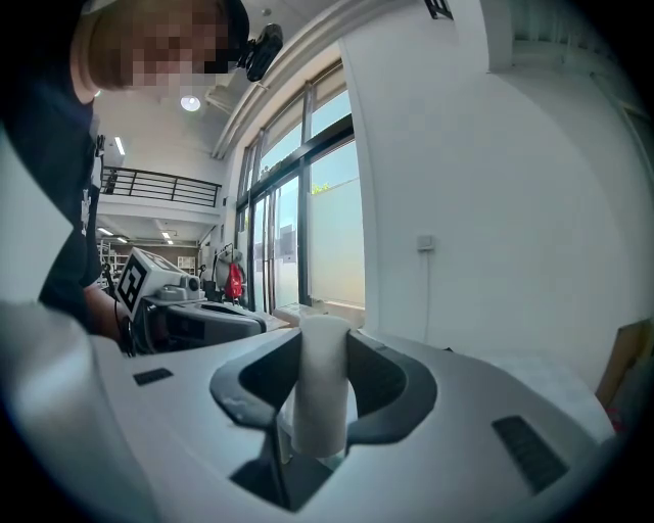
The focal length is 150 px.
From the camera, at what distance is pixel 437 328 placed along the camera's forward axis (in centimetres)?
68.5

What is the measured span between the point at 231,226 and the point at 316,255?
294.7 centimetres

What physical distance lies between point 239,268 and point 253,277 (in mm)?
341

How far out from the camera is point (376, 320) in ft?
2.99

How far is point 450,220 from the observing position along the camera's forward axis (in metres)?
0.69

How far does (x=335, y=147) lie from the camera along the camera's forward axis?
1619 millimetres

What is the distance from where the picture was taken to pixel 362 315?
1.41m

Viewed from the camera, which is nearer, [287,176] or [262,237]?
[287,176]

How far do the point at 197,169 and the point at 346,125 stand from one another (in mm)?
4771

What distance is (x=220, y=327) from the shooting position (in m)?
0.12

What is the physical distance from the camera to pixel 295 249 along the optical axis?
1988 mm

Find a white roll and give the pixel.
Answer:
[322,394]

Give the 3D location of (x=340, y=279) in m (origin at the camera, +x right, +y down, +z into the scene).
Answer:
(0.134, 0.225, 1.556)

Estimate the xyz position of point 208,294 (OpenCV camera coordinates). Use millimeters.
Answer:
(-2772, 874, 3030)

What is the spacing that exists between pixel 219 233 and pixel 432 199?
15.456 feet

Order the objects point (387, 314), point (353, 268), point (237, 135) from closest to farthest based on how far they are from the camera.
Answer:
point (387, 314), point (353, 268), point (237, 135)

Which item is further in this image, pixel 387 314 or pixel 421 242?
pixel 387 314

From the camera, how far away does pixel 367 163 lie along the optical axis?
1007 mm
